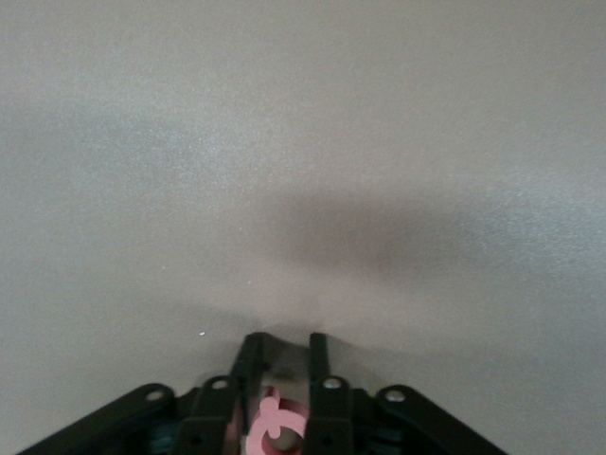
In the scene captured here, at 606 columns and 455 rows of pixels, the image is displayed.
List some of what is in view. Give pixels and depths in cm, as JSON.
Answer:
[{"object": "pink letter", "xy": [276, 425], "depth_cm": 15.4}]

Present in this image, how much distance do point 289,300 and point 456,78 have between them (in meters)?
0.112

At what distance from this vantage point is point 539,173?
0.473 feet

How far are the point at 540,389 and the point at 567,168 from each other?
0.302 feet

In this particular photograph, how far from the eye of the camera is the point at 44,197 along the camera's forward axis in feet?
0.522

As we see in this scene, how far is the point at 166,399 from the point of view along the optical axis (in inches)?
4.27

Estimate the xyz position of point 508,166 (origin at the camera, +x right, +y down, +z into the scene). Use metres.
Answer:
(0.081, -0.026, 0.145)

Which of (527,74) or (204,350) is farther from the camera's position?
(204,350)

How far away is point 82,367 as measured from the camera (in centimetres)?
16.7

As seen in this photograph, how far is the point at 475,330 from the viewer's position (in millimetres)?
153

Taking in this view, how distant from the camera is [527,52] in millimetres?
140

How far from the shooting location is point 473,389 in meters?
0.155

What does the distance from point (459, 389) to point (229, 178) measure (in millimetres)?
132

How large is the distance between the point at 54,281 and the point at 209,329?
0.242 feet

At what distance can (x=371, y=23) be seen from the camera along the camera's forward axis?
142 millimetres

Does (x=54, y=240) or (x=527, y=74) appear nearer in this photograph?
(x=527, y=74)

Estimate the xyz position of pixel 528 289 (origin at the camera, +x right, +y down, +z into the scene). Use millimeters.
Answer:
(91, 24, 149)
